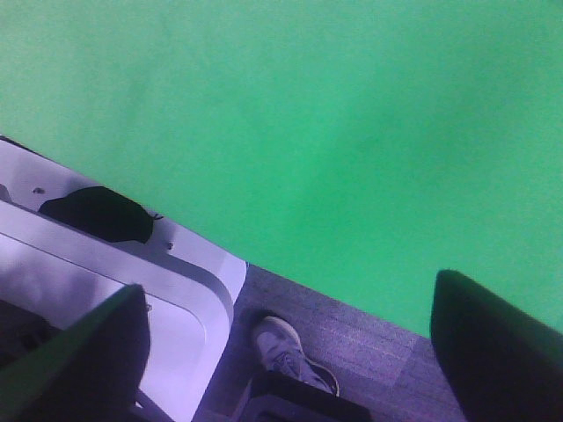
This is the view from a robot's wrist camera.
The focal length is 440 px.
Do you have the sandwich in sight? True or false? false
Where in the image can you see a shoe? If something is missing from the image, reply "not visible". (281, 348)
